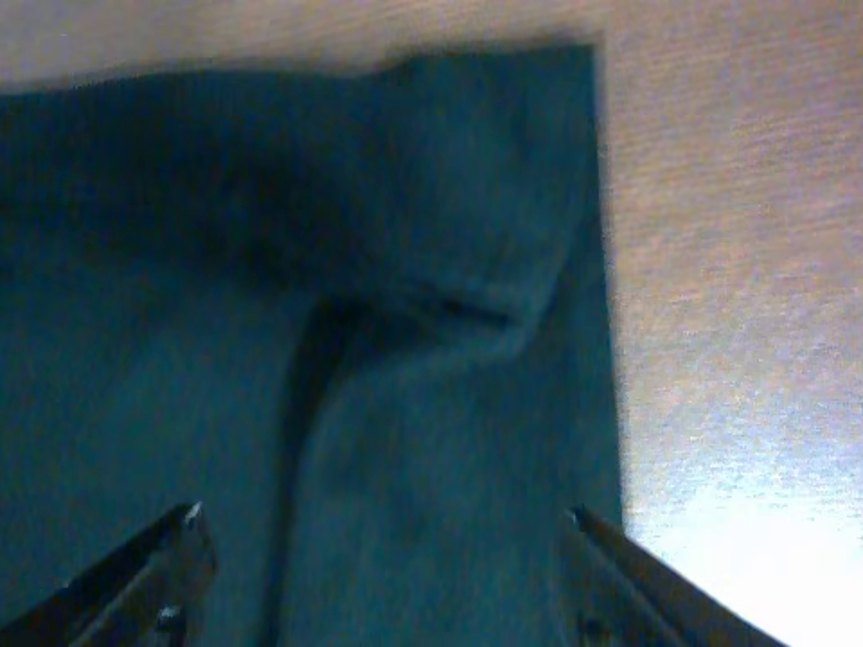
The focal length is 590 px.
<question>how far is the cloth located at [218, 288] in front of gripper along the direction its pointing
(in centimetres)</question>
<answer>Roughly 12.8 cm.</answer>
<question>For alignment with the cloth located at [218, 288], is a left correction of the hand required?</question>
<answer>Yes.</answer>
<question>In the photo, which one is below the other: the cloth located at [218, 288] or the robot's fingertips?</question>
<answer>The robot's fingertips.</answer>
